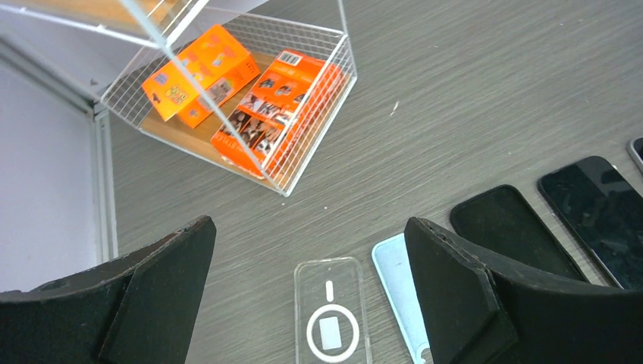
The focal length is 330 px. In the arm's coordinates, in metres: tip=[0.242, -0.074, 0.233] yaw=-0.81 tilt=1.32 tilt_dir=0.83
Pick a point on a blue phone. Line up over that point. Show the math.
Blue phone: pixel (398, 300)
Going straight down, the gripper lands at: (373, 288)
Gap right in the image ≈ 0.024 m
Gap up in the image ≈ -0.014 m
Image right, in the arm's axes = (cos(yaw), sin(yaw)) = (cos(-0.81), sin(-0.81)) = (0.689, -0.724)
Image up, in the arm's axes = (-sin(yaw), cos(yaw)) = (0.724, 0.689)
Move = gap right · image right + gap up · image up = 0.024 · (0.689, -0.724) + (-0.014) · (0.724, 0.689) = (0.006, -0.027) m
Target = tip + move = (0.242, -0.074) + (0.006, -0.027) = (0.248, -0.101) m
Length of the move = √(0.006² + (-0.027)²) = 0.028 m
Already lined up (within 0.02 m)? 0.028 ≥ 0.02, so no
